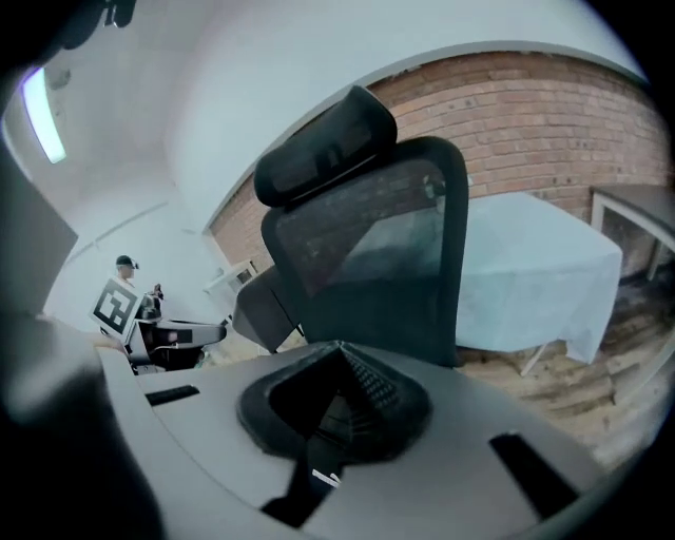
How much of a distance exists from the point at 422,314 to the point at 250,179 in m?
1.476

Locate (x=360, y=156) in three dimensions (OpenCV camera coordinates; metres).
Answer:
(0.037, -0.209, 0.260)

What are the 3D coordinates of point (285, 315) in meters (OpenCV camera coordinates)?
(-0.285, 0.243, 0.785)

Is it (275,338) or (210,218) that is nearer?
(275,338)

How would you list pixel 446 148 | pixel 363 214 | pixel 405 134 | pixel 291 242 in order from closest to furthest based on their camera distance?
pixel 446 148, pixel 363 214, pixel 291 242, pixel 405 134

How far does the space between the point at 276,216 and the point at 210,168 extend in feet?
4.595

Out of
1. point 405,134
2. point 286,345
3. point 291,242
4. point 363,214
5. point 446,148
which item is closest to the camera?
point 446,148

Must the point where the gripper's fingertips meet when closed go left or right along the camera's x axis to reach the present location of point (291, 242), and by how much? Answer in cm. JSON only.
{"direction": "left", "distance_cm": 12.6}

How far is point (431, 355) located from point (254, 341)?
72.4 centimetres

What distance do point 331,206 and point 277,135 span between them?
2.610 ft

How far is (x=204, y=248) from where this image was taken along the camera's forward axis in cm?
187.0

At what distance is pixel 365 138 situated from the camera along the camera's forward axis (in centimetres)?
23.4

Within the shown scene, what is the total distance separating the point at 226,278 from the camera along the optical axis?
1.487 meters

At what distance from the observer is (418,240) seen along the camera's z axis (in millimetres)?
266

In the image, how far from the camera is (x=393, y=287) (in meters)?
0.316

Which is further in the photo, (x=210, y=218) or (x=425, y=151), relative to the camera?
(x=210, y=218)

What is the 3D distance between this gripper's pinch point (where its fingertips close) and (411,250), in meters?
0.236

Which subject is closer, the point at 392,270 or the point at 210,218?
the point at 392,270

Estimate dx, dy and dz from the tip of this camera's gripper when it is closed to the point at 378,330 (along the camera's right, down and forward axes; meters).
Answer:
(0.098, 0.097, 0.261)

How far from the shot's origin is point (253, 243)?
5.098ft

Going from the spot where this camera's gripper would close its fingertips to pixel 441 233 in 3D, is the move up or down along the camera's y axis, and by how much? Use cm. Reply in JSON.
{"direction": "up", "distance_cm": 11.3}

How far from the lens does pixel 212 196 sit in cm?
125.4

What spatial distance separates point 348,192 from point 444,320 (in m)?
0.323

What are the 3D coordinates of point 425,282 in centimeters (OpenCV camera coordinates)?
(16.0, 2.5, 27.8)

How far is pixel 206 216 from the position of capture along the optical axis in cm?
150.4

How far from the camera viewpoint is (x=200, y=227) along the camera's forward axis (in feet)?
5.603

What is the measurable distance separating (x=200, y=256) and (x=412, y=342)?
2643 mm
